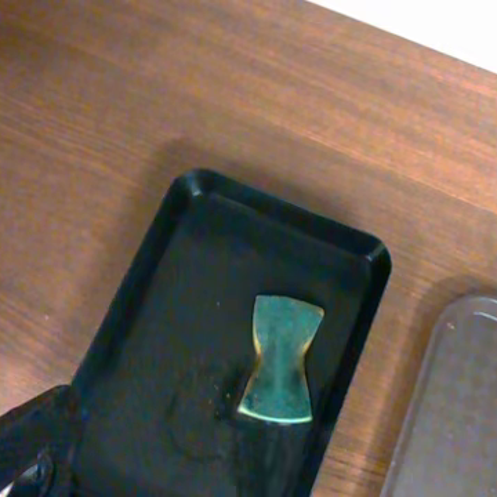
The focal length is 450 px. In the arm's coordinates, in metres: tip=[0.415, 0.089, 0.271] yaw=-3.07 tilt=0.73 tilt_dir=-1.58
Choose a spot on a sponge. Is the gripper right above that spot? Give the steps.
Sponge: at (282, 361)
Where the gripper would land: (277, 383)
Offset right in the picture: about 0.003 m
Offset up in the picture: about 0.017 m
Picture right, in the arm's axes = (cos(yaw), sin(yaw)) = (cos(-3.07), sin(-3.07)) = (-0.997, -0.072)
Picture up, in the arm's axes = (-sin(yaw), cos(yaw)) = (0.072, -0.997)
Move = offset right * picture right + offset up * picture up = 0.003 * (-0.997, -0.072) + 0.017 * (0.072, -0.997) = (-0.002, -0.017) m
New position = tip + move = (0.415, 0.089) + (-0.002, -0.017) = (0.413, 0.072) m
Distance to move = sqrt((-0.002)^2 + (-0.017)^2) = 0.017 m
Lined up (within 0.02 m)? 0.017 < 0.02, so yes
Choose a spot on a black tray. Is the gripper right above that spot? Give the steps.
Black tray: at (138, 318)
Where the gripper would land: (277, 383)
Offset right in the picture: about -0.116 m
Offset up in the picture: about 0.051 m
Picture right, in the arm's axes = (cos(yaw), sin(yaw)) = (cos(-3.07), sin(-3.07)) = (-0.997, -0.072)
Picture up, in the arm's axes = (-sin(yaw), cos(yaw)) = (0.072, -0.997)
Move = offset right * picture right + offset up * picture up = -0.116 * (-0.997, -0.072) + 0.051 * (0.072, -0.997) = (0.119, -0.042) m
New position = tip + move = (0.415, 0.089) + (0.119, -0.042) = (0.534, 0.047) m
Distance to move = sqrt(0.119^2 + (-0.042)^2) = 0.126 m
Lined up (within 0.02 m)? 0.126 >= 0.02, so no
